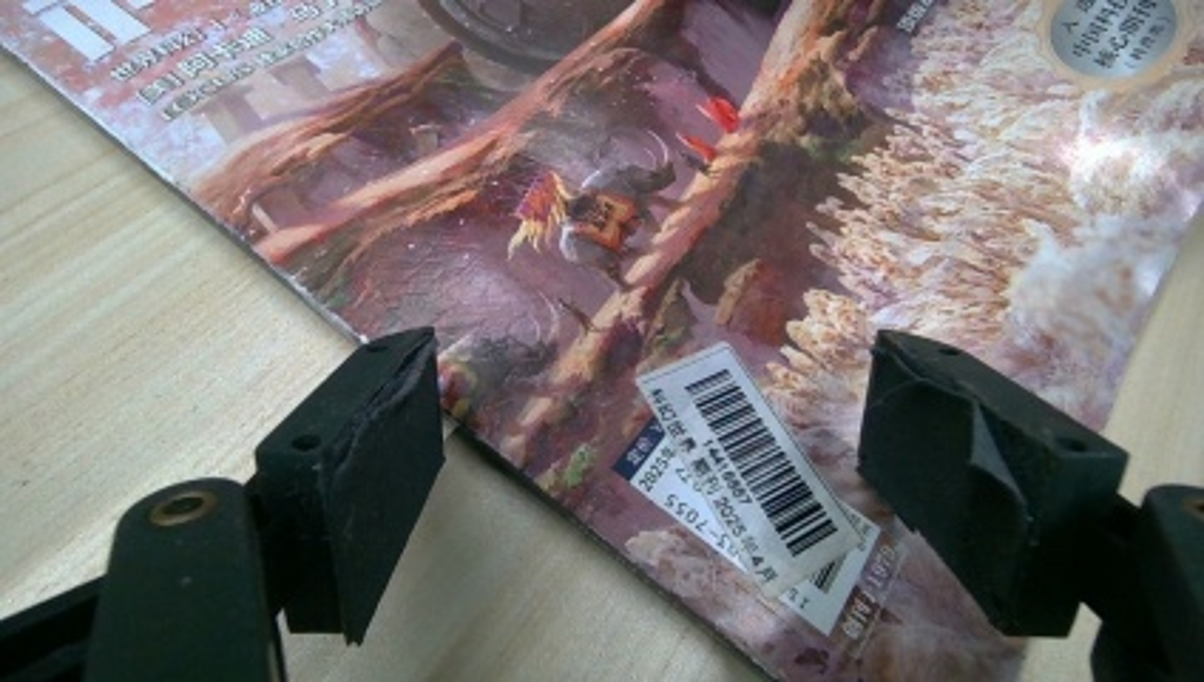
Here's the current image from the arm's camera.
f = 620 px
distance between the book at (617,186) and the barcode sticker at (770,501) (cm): 7
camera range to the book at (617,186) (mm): 129
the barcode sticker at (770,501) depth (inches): 4
